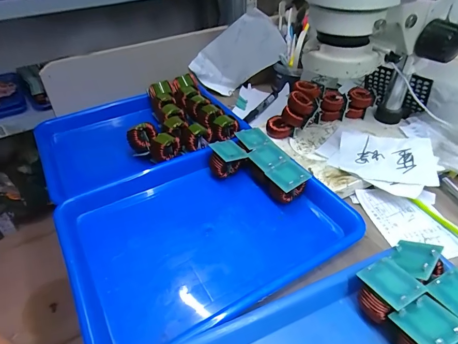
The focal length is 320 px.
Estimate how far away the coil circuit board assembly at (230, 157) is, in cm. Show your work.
Edge pixels: (226, 140), (226, 178)
Physical size ~ 5.7 cm
Size in the image = 178 - 140 = 38 px
Depth = focal length * physical size / size in the image = 320 * 5.7 / 38 = 48.0 cm
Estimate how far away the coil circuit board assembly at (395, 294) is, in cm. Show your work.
Edge pixels: (363, 311), (416, 278)
Physical size ~ 6.2 cm
Size in the image = sqrt((416 - 363)**2 + (311 - 278)**2) = 62 px
Depth = focal length * physical size / size in the image = 320 * 6.2 / 62 = 32.0 cm
